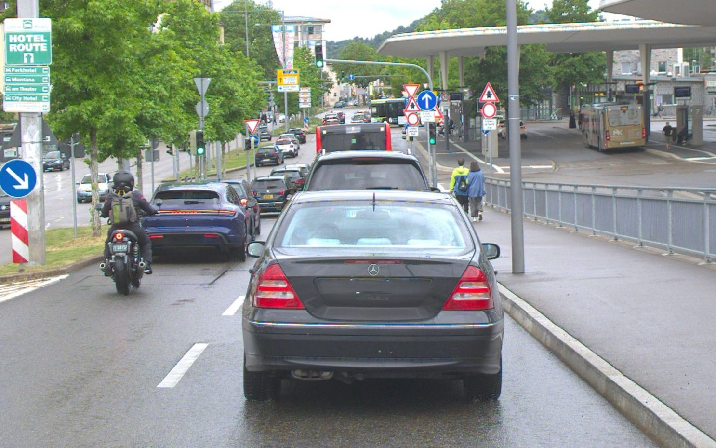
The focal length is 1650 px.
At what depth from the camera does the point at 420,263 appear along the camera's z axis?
984 centimetres

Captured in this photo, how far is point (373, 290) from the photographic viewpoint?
9.85 metres

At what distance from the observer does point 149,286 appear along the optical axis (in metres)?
22.2

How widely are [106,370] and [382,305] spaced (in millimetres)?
3654

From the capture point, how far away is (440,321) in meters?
9.88

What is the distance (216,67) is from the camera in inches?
2586

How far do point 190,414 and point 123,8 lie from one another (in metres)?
26.4

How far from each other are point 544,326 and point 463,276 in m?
5.78

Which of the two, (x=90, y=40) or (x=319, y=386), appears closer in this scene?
(x=319, y=386)

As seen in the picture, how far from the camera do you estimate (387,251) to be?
10.0 meters

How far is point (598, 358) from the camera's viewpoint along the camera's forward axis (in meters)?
12.2

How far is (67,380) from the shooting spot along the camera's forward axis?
40.5 feet

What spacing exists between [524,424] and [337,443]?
1331 millimetres

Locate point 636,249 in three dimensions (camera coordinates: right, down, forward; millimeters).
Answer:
(4420, 406, 26204)

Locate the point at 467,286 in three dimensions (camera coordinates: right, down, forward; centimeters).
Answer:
(66, 37, 989)

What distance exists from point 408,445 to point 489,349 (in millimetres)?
851

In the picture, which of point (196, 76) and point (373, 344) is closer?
point (373, 344)

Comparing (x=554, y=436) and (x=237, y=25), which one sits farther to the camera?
(x=237, y=25)

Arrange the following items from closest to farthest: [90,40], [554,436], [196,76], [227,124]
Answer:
[554,436]
[90,40]
[196,76]
[227,124]

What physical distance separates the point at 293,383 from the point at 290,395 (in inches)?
23.8

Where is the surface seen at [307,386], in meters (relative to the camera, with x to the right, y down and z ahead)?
(-0.31, 0.98, 10.08)

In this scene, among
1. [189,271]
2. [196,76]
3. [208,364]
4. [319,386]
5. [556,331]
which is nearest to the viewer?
[319,386]

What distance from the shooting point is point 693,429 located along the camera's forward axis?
8930 millimetres
